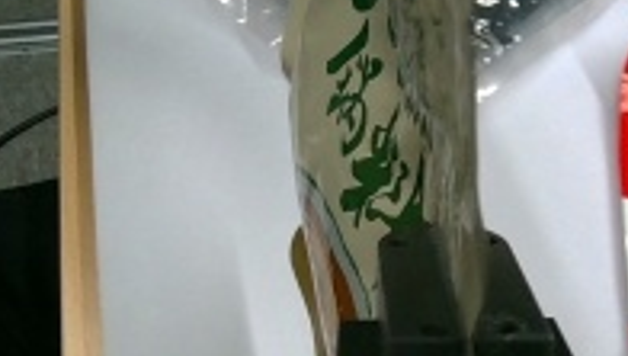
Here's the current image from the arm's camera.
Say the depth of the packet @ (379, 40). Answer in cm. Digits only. 11.6
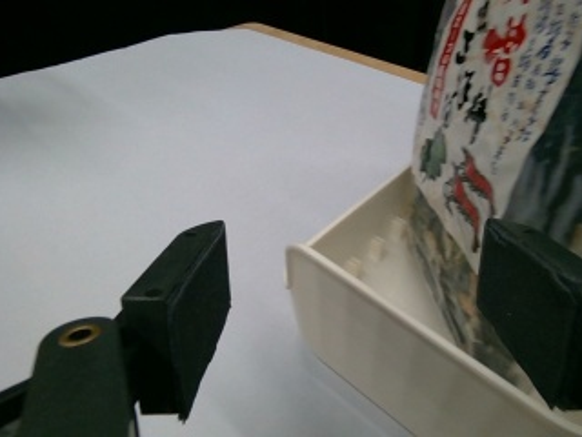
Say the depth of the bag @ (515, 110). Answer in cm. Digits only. 14.0
